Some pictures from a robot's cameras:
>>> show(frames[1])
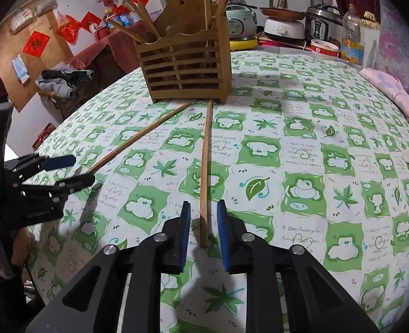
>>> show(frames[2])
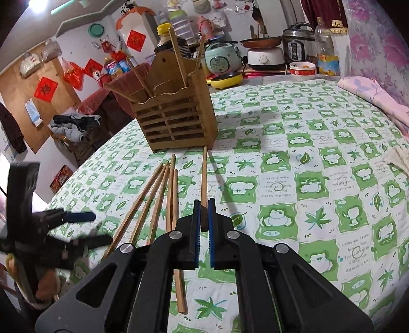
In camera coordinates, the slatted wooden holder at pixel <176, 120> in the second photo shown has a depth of 27.7 cm.
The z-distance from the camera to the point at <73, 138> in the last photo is 130.5 cm.
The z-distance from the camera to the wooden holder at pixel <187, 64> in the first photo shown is 21.8 cm.
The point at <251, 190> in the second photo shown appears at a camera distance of 18.9 cm.
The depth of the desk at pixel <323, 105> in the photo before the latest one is 20.4 cm.
